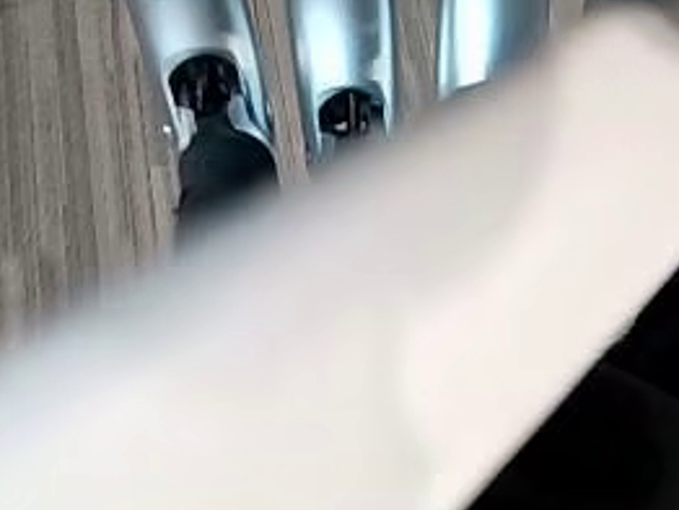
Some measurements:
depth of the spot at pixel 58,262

79.9 centimetres

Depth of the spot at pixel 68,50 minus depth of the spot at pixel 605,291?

82.5 centimetres

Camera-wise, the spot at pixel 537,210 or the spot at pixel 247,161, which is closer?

The spot at pixel 537,210

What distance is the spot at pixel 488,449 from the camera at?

5.9 centimetres

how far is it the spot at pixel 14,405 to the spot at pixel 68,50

90.3 centimetres

